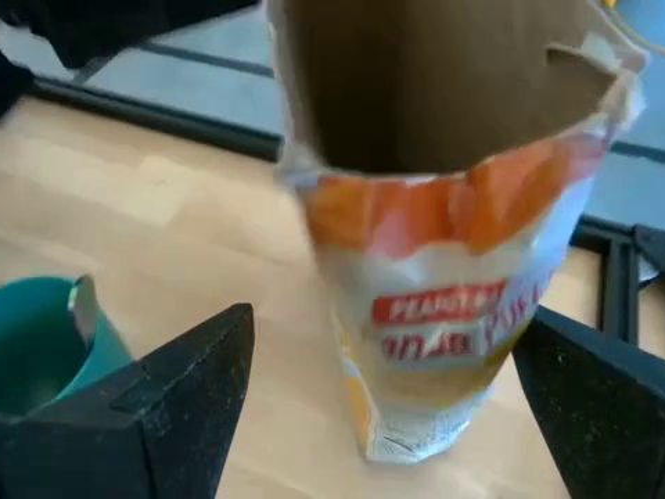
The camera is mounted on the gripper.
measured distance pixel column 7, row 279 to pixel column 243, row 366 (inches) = 14.0
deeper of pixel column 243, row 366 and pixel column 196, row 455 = pixel column 243, row 366
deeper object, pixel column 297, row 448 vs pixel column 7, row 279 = pixel column 7, row 279
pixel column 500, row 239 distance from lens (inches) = 2.5
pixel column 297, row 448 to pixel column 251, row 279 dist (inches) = 5.1
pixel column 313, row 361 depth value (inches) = 12.3
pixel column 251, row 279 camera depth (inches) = 13.9
